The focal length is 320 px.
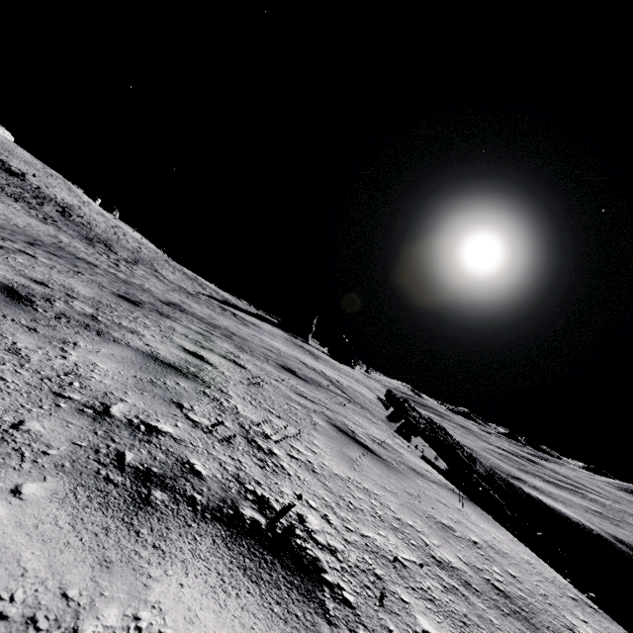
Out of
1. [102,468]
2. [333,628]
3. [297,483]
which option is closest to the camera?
[333,628]

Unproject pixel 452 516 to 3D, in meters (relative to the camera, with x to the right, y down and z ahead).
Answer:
(1.36, 2.00, 3.16)

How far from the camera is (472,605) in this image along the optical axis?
1724 mm

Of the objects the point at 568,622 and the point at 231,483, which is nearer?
the point at 231,483

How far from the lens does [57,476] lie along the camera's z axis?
1.05 m

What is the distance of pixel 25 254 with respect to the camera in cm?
663

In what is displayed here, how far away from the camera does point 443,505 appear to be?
3.36 m

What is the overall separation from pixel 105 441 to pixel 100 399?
47 cm

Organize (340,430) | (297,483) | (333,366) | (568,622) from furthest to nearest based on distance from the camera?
(333,366), (340,430), (568,622), (297,483)

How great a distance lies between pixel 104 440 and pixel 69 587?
72cm

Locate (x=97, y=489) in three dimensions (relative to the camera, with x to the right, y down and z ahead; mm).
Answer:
(-743, 585, 1073)

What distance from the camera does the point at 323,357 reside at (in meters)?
35.8

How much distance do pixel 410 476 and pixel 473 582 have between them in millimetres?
1830

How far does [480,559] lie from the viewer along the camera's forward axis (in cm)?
248

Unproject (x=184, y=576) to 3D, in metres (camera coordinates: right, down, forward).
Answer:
(-0.38, 0.74, 0.90)

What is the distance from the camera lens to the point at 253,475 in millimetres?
1745

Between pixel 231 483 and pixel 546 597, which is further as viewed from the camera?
pixel 546 597

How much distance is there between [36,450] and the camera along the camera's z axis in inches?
44.1

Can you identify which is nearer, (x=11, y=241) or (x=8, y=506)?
(x=8, y=506)

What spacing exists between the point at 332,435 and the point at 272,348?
1032 centimetres

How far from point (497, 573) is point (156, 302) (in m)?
10.3

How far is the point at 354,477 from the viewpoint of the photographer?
2.82 meters

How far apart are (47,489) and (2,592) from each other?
14.2 inches
